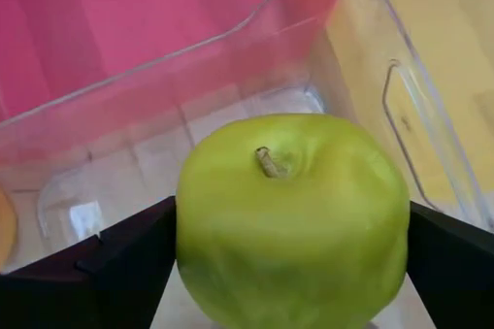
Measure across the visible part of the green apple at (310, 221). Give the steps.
Real span: about 6.3 cm
Endpoints: (177, 221), (409, 221)
Span in the image = 409 - 177 = 232 px
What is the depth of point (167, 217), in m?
0.091
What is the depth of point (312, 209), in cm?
7.4
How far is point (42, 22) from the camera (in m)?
0.246
